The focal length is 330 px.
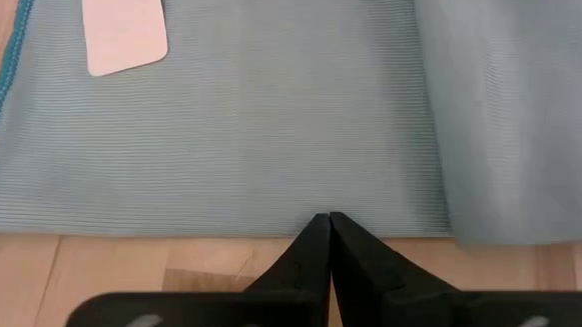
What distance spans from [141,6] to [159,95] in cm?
4.4

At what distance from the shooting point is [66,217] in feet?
0.385

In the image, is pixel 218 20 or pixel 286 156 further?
pixel 218 20

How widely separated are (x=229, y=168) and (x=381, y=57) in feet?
0.229

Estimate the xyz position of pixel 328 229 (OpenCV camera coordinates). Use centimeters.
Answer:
(1.0, 1.9, 9.0)

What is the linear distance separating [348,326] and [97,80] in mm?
131

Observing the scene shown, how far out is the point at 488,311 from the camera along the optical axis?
0.111 ft

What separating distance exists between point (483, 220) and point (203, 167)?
0.093 meters

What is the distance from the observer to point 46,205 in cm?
12.0

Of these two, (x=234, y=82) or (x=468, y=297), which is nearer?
(x=468, y=297)

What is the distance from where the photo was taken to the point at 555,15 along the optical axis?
10.9cm

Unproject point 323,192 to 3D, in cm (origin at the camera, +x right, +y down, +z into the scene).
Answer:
(1.1, 1.0, 10.9)

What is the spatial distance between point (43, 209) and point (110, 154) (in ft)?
0.102

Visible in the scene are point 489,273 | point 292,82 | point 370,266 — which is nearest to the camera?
point 370,266

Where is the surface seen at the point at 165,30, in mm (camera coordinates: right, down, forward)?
(-52, -55, 136)

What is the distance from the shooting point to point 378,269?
66 mm

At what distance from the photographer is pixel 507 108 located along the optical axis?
0.102m

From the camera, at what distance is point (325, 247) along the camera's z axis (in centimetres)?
7.7

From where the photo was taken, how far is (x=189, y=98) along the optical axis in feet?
0.413

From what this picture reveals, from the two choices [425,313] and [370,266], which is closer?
[425,313]

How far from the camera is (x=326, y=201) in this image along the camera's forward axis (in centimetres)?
10.8

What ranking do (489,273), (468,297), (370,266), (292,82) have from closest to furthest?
(468,297), (370,266), (489,273), (292,82)

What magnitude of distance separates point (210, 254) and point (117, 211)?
38mm
